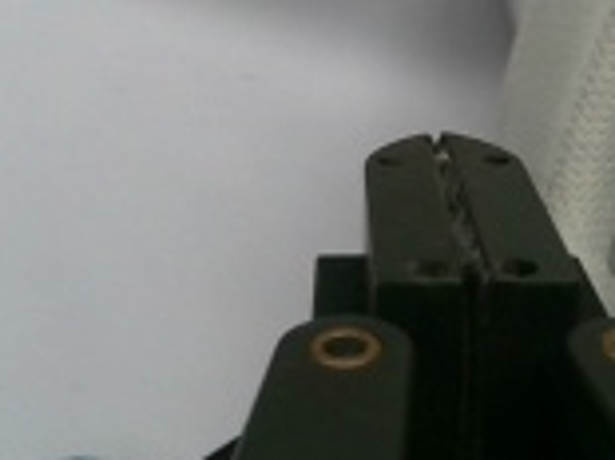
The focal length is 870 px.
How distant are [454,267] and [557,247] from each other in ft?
0.036

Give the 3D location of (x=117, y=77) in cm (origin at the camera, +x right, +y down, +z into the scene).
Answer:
(-5.2, -4.2, 23.7)

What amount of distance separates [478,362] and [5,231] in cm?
16.2

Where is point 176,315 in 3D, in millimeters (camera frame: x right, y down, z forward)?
(-29, 19, 198)

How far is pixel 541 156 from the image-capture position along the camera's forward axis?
12.1cm

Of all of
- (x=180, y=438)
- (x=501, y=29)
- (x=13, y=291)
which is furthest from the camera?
(x=501, y=29)

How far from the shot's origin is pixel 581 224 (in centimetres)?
11.4

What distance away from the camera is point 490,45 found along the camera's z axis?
22.8cm

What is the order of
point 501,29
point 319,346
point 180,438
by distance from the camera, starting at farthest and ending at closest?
point 501,29, point 180,438, point 319,346

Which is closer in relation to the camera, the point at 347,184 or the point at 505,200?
the point at 505,200

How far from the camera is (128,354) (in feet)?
0.638

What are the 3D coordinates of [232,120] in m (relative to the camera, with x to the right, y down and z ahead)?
(-0.019, -0.029, 0.225)

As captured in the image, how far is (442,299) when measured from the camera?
8.0 cm

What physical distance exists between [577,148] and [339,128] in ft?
0.358

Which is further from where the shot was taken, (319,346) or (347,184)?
(347,184)

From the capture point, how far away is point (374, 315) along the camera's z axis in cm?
8.2

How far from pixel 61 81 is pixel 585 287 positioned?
0.622ft

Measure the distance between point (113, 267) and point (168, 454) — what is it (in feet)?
0.155

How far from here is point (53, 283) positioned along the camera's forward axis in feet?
0.676

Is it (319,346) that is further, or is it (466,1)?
(466,1)

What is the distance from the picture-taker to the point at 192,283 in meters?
0.202

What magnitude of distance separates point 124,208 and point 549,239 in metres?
0.147

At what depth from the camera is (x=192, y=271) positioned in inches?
8.02
